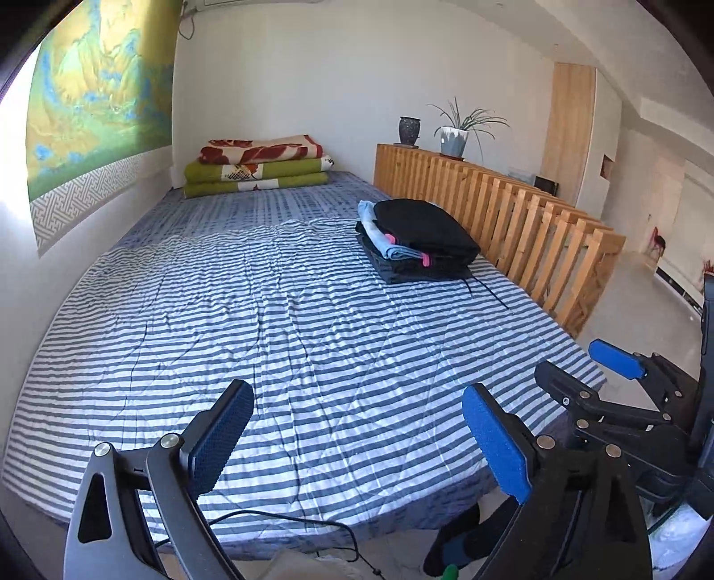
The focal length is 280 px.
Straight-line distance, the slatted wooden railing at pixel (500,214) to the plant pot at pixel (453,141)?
The plant pot at pixel (453,141) lies at a distance from the slatted wooden railing at pixel (500,214) of about 0.60m.

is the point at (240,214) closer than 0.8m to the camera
no

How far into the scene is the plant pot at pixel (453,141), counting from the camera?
The camera is separated from the plant pot at pixel (453,141) by 1.21m.

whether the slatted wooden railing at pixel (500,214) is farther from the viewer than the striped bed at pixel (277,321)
yes

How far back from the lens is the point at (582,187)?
From the viewpoint of this photo, the point at (582,187) is 2.29m away.

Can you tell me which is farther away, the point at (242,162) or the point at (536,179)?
Out of the point at (242,162) and the point at (536,179), the one further from the camera is the point at (536,179).

